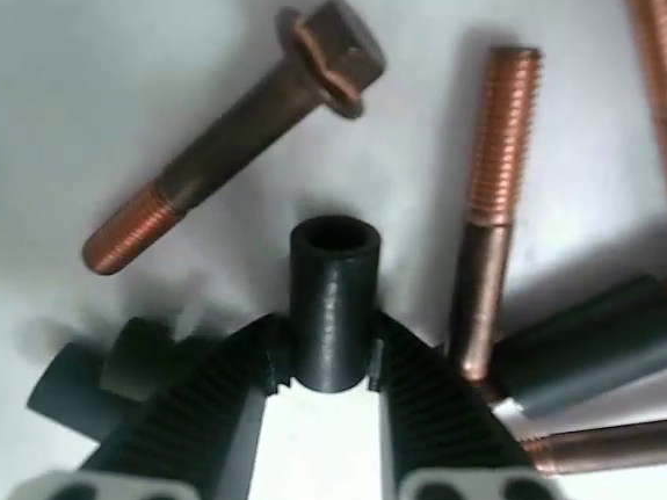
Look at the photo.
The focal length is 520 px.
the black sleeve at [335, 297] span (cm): 4
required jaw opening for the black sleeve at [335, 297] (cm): 2
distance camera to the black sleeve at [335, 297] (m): 0.11
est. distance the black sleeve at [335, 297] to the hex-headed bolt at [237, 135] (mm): 37
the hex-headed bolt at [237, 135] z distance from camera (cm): 10
